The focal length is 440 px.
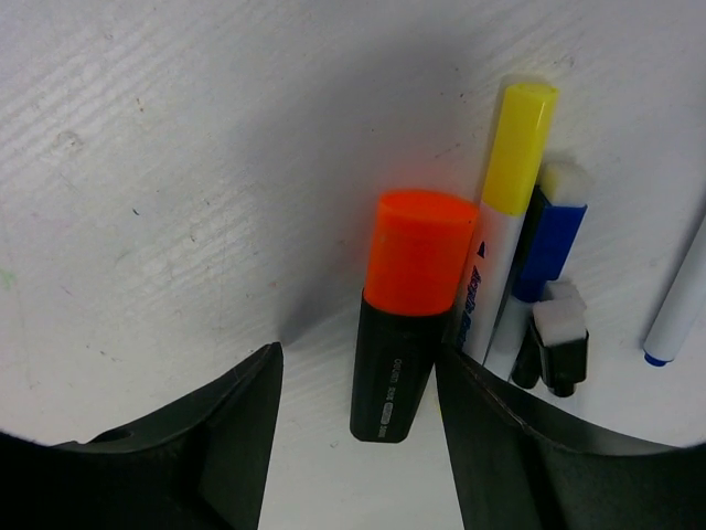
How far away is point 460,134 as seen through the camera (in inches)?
4.45

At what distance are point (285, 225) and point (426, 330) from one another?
52 millimetres

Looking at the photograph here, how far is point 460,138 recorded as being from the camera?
0.113 metres

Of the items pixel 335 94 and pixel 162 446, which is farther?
pixel 335 94

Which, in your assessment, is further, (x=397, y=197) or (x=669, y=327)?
(x=669, y=327)

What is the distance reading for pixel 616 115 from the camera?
109 millimetres

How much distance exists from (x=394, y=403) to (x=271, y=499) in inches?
4.33

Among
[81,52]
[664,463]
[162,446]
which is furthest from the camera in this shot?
[81,52]

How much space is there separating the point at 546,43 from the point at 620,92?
23 mm

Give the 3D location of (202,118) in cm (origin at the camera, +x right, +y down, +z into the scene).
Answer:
(-4.1, -3.9, 11.1)

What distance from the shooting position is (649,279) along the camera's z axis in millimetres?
138

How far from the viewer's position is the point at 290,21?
3.88 inches

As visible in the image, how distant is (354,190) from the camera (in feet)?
0.399

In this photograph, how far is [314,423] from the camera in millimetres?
180

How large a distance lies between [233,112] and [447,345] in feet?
0.299

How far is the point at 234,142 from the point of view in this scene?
0.114m

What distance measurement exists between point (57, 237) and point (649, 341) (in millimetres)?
195

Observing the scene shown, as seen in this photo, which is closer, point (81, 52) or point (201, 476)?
point (201, 476)

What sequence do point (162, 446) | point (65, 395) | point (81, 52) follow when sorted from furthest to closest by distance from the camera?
point (65, 395)
point (81, 52)
point (162, 446)

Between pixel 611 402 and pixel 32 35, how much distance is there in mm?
219

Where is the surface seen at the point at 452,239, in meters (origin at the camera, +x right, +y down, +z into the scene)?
(0.023, -0.009, 0.112)

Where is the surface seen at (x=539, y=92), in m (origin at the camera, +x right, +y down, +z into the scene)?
(0.041, -0.041, 0.099)

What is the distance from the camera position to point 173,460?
0.218 feet
